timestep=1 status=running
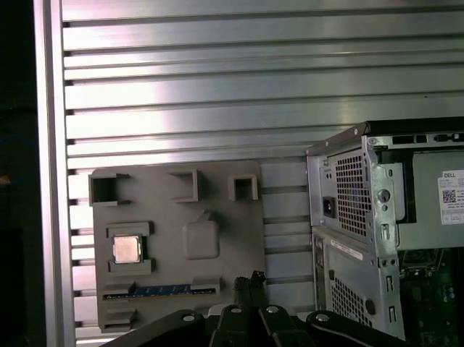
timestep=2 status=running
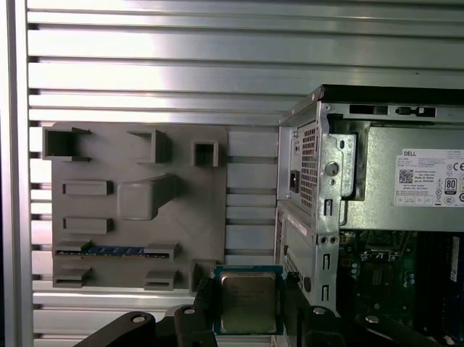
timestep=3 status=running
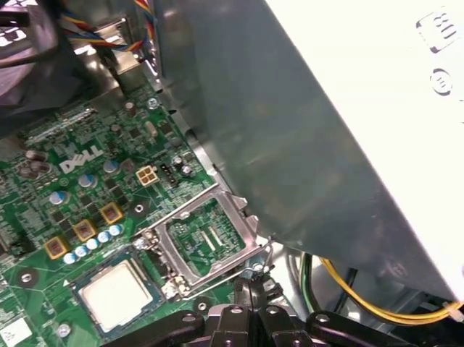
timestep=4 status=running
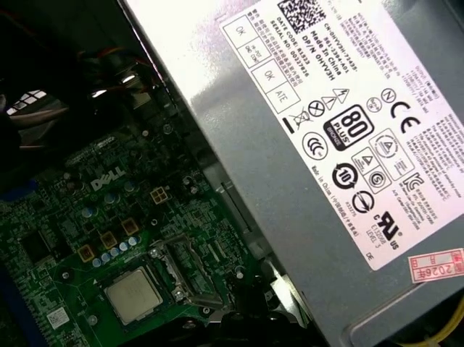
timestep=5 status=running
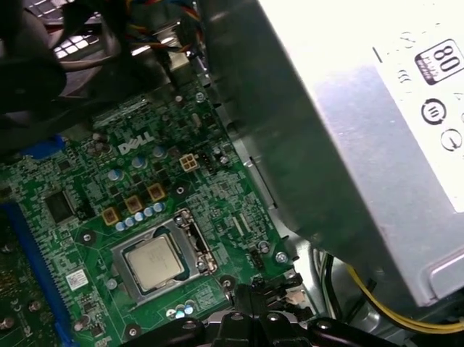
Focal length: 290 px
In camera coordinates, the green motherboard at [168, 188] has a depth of 210 mm.
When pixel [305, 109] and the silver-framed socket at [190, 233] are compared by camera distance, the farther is the silver-framed socket at [190, 233].
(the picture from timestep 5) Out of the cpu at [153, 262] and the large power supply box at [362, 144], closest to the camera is the large power supply box.
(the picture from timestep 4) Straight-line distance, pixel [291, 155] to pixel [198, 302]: 170 mm.
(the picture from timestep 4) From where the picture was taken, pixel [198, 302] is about 210 mm away.
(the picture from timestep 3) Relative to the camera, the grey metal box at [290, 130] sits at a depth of 82 mm.
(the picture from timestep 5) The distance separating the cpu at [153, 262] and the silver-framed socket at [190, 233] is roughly 33 mm.
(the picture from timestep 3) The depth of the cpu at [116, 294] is 171 mm.
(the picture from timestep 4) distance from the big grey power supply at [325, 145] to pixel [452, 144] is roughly 34 mm
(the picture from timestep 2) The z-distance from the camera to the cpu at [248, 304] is 151 mm.
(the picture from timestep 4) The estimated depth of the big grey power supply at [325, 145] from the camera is 76 mm.
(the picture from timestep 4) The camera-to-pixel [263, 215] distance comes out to 75 mm.
